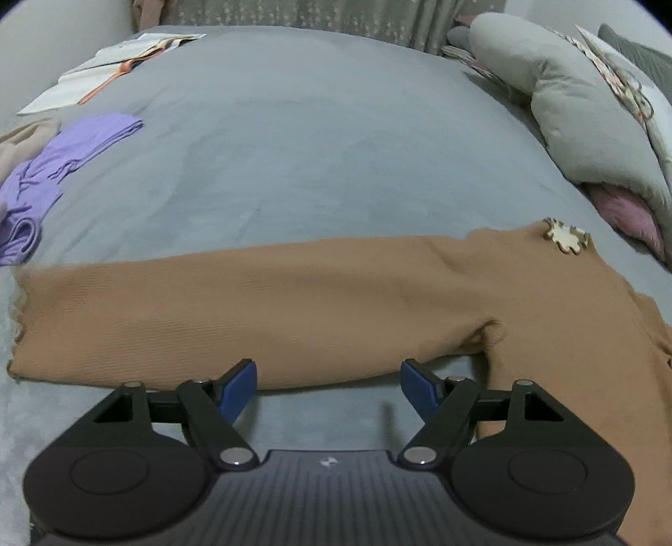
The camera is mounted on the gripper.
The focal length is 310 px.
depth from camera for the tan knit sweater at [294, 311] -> about 0.195 meters
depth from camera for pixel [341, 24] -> about 1.481 meters
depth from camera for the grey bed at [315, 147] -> about 0.329 meters
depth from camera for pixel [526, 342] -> about 0.209 meters
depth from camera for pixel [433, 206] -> about 0.299 meters
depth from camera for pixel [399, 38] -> about 1.536 meters
